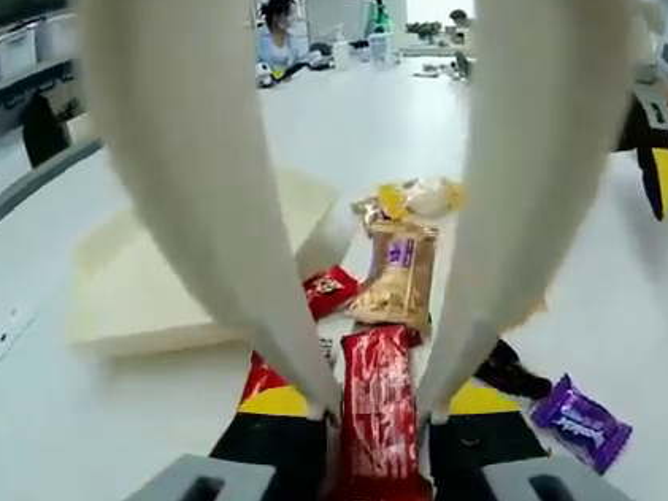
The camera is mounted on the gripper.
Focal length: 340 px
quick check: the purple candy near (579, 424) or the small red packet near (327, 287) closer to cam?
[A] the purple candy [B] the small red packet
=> A
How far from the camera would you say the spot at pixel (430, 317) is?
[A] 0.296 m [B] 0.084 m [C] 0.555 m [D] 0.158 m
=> D
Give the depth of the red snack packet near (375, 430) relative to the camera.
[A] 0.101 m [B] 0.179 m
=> A
